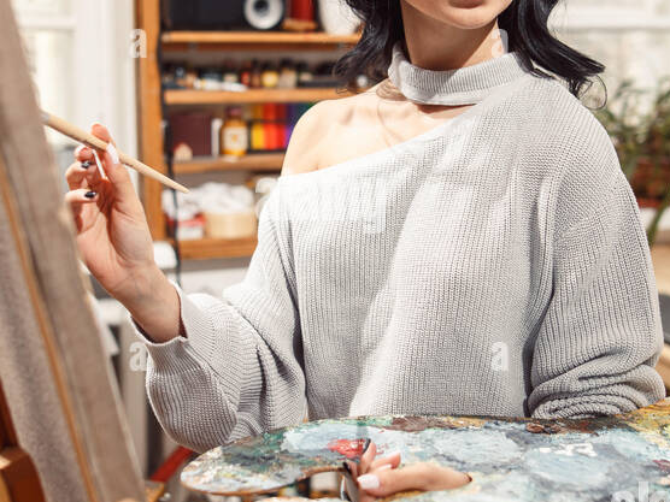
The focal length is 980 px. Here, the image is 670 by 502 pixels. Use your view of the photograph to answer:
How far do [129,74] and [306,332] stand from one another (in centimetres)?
192

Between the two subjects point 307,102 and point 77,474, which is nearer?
point 77,474

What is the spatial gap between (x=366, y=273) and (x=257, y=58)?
6.44 feet

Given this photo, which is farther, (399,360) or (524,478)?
(399,360)

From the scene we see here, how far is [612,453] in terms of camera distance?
0.77m

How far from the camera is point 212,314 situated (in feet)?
2.98

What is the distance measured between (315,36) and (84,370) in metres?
2.18

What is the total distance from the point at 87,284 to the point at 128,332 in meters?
1.89

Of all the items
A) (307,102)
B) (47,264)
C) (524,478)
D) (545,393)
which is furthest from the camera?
(307,102)

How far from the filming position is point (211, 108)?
8.77ft

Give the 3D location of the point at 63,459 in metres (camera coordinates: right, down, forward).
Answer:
(-0.18, 0.14, 0.64)

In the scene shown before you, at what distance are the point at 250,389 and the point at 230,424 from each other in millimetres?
40

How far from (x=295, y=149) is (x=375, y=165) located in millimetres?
111

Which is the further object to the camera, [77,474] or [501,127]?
[501,127]

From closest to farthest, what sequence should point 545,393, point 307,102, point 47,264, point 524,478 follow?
1. point 47,264
2. point 524,478
3. point 545,393
4. point 307,102

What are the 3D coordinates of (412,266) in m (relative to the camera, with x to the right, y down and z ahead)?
(0.07, 0.01, 0.90)

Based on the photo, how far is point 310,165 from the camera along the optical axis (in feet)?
3.25

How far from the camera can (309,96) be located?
106 inches

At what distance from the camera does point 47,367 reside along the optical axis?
62cm

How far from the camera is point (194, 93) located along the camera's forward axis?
2556 millimetres

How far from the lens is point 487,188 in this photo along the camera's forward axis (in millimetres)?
896

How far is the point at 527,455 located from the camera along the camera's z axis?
761mm

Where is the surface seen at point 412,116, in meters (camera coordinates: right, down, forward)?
(0.08, -0.13, 0.96)
